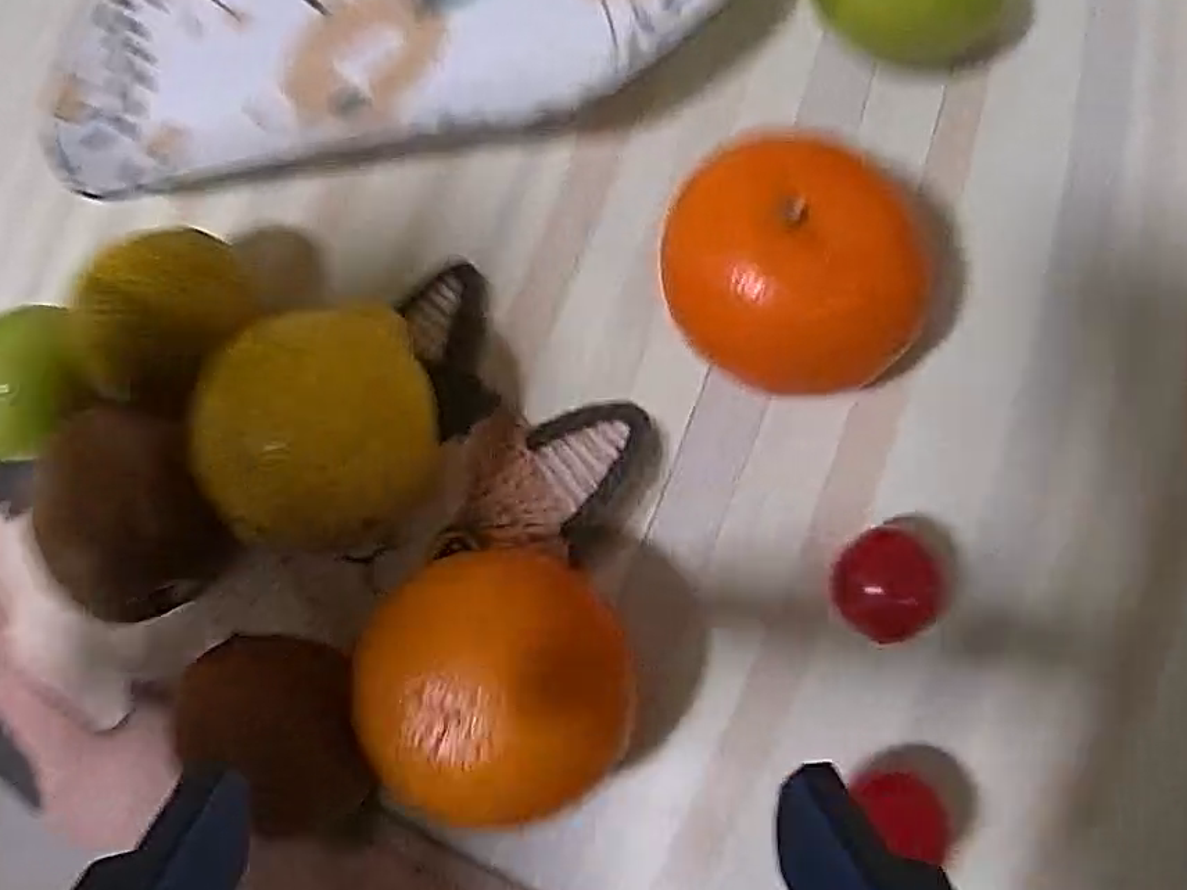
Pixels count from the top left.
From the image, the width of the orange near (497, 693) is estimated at 6.5 cm.
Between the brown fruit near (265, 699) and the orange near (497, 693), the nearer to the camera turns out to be the orange.
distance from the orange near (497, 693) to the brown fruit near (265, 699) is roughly 6.8 cm
